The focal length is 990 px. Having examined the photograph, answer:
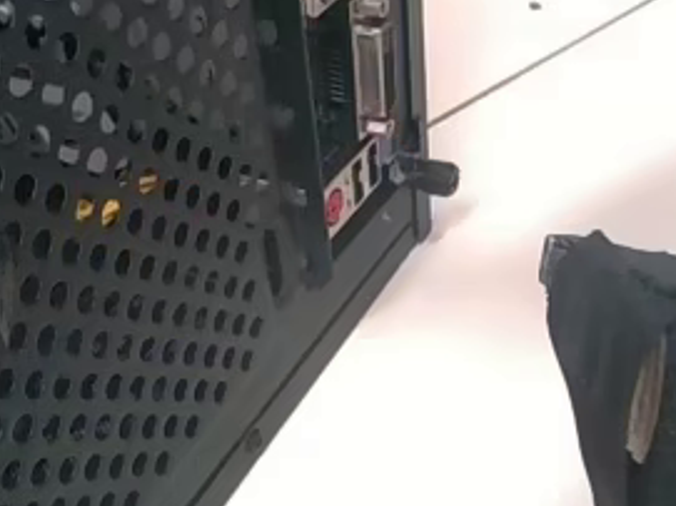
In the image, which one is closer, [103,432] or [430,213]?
[103,432]

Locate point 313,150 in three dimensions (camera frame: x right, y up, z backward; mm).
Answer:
(-6, 22, -213)

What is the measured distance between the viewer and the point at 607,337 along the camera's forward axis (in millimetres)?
94

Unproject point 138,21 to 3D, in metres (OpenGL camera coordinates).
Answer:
(-0.032, 0.038, -0.155)

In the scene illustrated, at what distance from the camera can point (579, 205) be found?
0.295 m

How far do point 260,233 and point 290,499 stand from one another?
0.061 meters

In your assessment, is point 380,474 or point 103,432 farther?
point 380,474

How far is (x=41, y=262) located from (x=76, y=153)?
0.059 ft

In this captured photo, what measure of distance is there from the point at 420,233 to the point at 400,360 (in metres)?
0.046

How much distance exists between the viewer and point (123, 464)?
0.599ft

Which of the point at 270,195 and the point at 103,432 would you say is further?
the point at 270,195

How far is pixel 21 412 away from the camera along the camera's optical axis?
153mm

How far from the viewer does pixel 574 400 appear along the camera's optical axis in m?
0.102

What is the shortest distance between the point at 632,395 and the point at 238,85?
4.60 inches

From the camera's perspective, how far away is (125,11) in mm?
152

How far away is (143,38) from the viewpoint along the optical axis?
0.158 meters

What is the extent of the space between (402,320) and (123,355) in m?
0.104

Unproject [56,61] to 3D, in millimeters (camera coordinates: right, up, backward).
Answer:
(-42, 29, -141)

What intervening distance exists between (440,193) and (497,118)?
0.065 metres

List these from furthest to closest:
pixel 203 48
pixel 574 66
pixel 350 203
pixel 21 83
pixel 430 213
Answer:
pixel 574 66 > pixel 430 213 > pixel 350 203 > pixel 203 48 > pixel 21 83

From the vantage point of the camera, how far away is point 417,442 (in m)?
0.233

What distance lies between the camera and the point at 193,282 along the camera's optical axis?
0.190 m

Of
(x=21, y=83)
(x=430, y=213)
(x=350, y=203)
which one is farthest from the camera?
(x=430, y=213)
